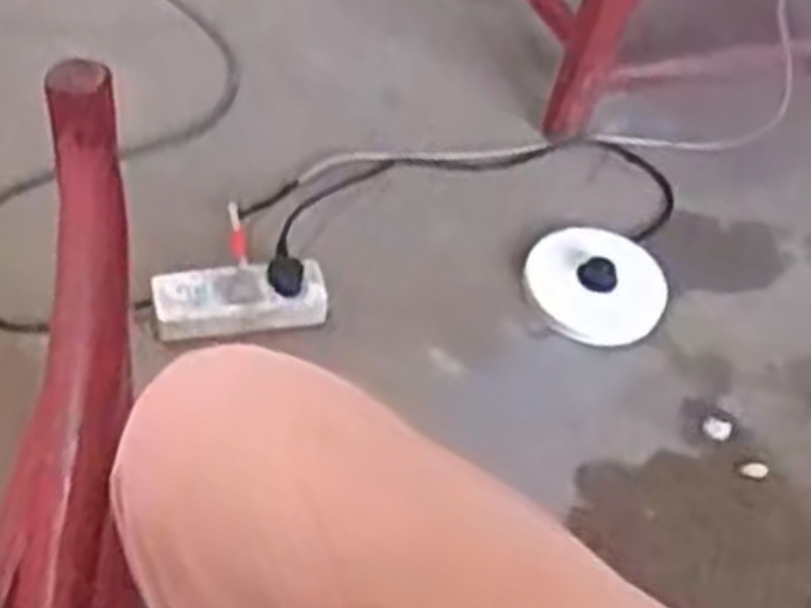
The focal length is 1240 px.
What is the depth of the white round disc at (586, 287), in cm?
111.7
